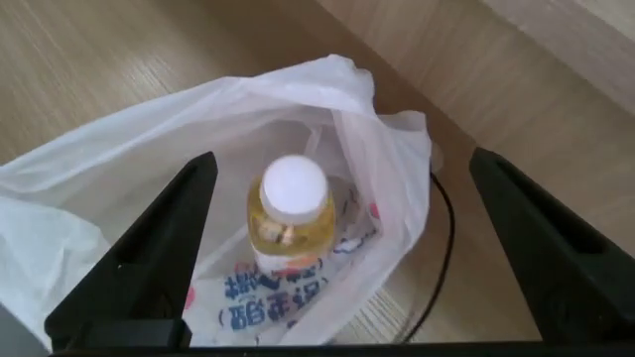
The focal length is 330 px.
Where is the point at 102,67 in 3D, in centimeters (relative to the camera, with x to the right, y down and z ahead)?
(-22.8, -11.5, 33.8)

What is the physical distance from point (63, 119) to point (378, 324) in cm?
35.2

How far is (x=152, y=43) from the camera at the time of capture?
358 mm

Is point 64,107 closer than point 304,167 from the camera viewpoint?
No

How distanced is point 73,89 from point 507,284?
0.469 m

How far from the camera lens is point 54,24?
1.156 ft

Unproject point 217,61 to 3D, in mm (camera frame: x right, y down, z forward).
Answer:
(-111, -128, 358)

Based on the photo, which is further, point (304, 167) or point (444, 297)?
point (444, 297)

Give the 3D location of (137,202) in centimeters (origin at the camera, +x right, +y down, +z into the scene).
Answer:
(-17.9, 2.6, 31.9)

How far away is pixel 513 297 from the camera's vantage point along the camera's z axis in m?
0.300

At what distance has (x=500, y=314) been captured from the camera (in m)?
0.290

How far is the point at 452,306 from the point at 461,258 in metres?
0.047

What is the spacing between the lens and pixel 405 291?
0.943 ft

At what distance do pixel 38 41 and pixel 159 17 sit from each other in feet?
0.412

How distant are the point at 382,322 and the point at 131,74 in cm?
35.0

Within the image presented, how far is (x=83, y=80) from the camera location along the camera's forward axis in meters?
0.329

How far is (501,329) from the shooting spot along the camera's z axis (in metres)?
0.284

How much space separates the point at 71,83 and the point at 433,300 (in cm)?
41.2

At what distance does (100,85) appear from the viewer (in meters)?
0.329

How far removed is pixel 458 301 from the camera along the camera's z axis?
290 mm
